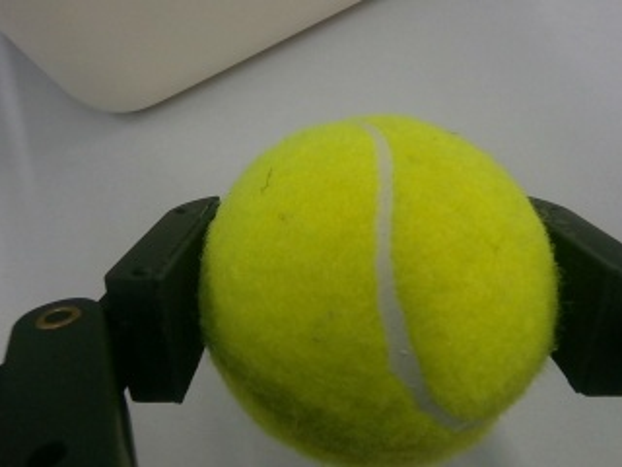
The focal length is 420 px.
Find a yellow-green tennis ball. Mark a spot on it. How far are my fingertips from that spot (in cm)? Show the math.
Where the fingertips would meet: at (366, 265), depth ≈ 11.2 cm
Yellow-green tennis ball: at (378, 292), depth ≈ 6.2 cm
Forward = object depth − fingertip depth = 6.2 − 11.2 = -5.0 cm
Right of the fingertips ≈ -0.2 cm
Down from the fingertips ≈ 0.0 cm
Total distance = √(forward² + right² + down²) = √((-5.0)² + (-0.2)² + 0.0²) = 5.0 cm
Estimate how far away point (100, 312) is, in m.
0.07
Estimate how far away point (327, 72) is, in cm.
20.4
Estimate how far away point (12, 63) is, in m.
0.23
